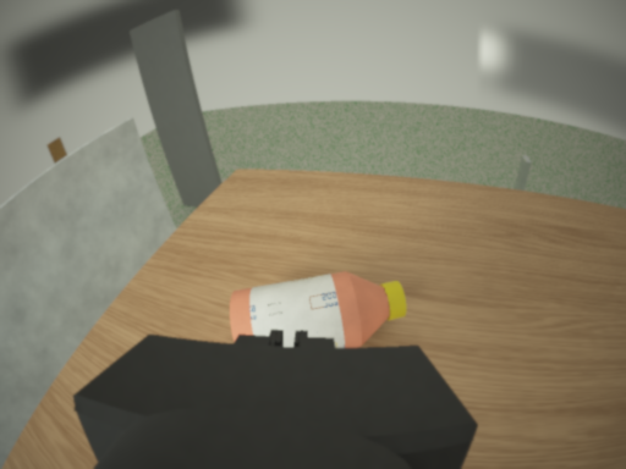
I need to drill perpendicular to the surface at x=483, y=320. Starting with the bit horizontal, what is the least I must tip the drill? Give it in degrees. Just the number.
90
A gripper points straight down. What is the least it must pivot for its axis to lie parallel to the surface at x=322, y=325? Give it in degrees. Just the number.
39
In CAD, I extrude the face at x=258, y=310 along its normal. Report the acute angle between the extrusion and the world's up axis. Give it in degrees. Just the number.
17
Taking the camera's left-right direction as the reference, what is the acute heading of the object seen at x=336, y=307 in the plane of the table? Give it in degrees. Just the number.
8
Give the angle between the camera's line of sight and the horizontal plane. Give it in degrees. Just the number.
38
